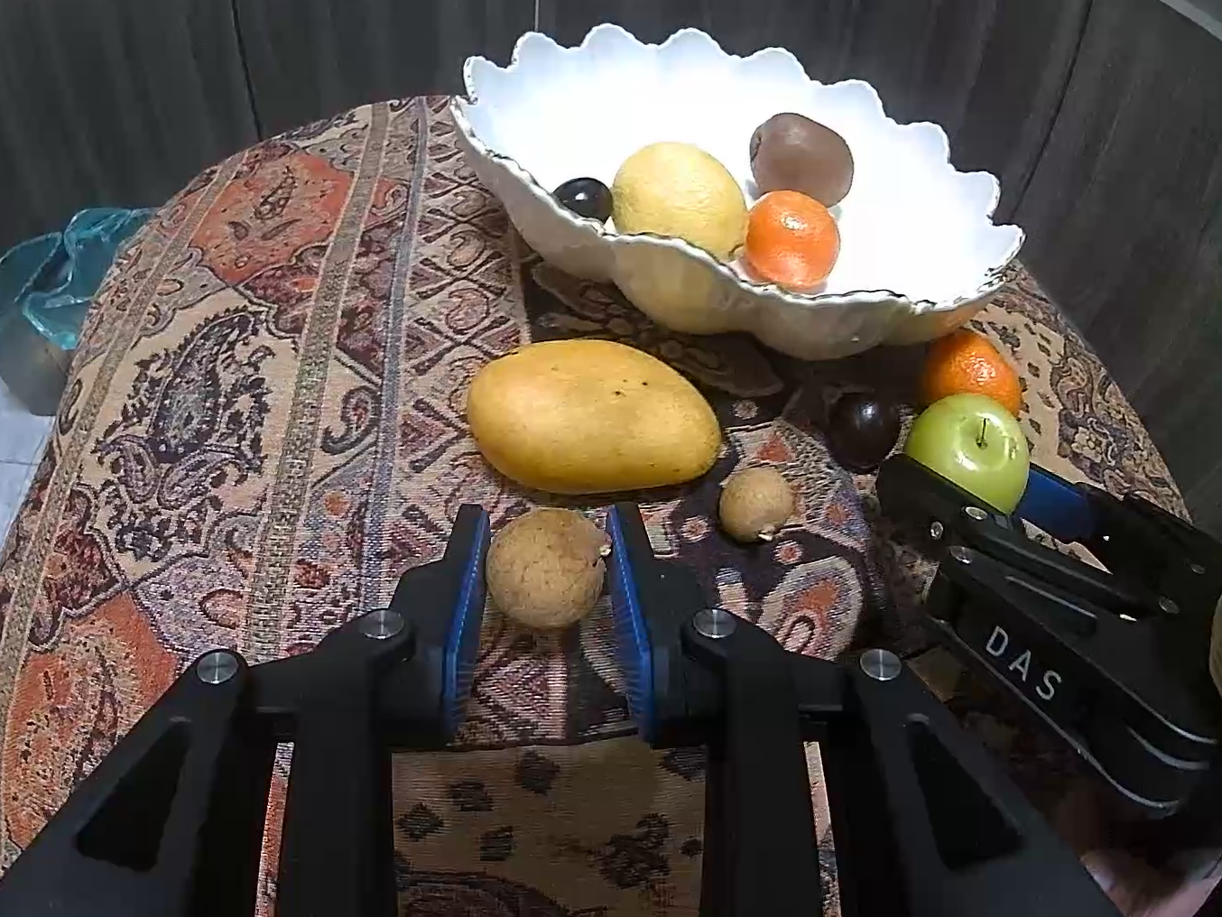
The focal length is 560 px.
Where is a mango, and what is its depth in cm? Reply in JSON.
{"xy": [590, 415], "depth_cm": 15.3}
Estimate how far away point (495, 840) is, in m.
0.100
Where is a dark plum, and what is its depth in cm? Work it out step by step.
Position in the image: (583, 196)
Edge pixels: (561, 184), (611, 209)
Size in the image = √((611 - 561)² + (209 - 184)²) = 56 px
Real size ≈ 2.2 cm
Depth = focal length · real size / size in the image = 560 · 2.2 / 56 = 22.0 cm
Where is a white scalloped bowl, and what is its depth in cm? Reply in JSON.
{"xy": [897, 307], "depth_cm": 14.2}
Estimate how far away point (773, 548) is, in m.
0.159
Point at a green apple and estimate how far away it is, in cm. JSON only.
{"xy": [967, 444], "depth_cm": 14.0}
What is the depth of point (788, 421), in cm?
19.2
